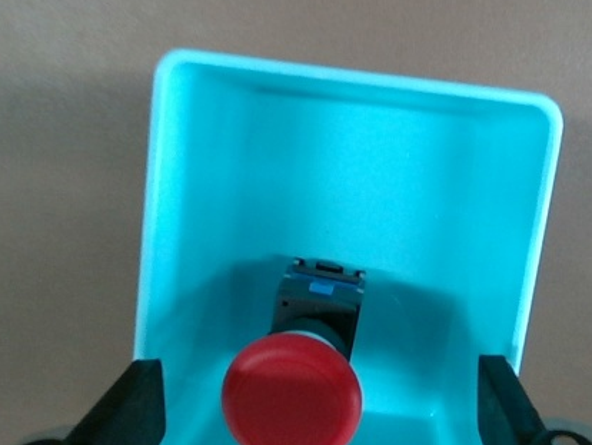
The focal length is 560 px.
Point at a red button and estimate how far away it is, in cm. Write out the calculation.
Location: (290, 388)
Edges: (222, 400), (361, 400)
Size in the image = 361 - 222 = 139 px
True size: about 3.7 cm
Distance from the camera = focal length * true size / size in the image = 560 * 3.7 / 139 = 14.9 cm
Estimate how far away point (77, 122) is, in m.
0.221
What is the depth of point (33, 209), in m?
0.226
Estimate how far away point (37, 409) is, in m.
0.237
